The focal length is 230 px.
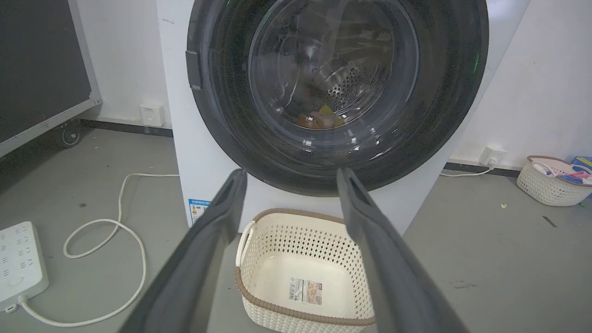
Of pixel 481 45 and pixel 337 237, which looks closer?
pixel 481 45

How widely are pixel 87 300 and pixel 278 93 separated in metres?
0.623

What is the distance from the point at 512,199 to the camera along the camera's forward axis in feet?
3.378

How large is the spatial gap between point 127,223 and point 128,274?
18.0cm

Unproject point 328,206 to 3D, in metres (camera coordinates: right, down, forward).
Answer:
(0.078, 0.076, 0.580)

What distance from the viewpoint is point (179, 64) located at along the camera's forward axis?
393 millimetres

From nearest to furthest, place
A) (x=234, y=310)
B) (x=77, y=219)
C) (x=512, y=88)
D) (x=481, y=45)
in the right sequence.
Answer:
(x=481, y=45)
(x=234, y=310)
(x=77, y=219)
(x=512, y=88)

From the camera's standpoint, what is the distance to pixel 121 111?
1.012 m

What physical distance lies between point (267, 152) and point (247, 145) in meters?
0.042

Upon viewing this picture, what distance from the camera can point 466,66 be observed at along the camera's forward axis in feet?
1.178

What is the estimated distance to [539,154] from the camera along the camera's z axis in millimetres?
1107

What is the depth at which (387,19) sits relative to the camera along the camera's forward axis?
14.86 inches

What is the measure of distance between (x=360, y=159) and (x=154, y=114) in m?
0.972

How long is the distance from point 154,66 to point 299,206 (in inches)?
34.58

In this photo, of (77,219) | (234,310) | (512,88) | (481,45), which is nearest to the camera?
(481,45)

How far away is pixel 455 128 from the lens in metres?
0.411

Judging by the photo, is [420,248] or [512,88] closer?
[420,248]

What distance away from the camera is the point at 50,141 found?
873 mm

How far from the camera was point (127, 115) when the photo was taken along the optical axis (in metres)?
1.021

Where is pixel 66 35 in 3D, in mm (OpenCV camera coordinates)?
(-874, -535, 772)

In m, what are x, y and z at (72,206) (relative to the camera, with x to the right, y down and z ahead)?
(-0.708, 0.090, 0.665)

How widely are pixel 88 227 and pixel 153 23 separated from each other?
2.513ft

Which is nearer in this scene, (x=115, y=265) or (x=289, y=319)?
(x=289, y=319)
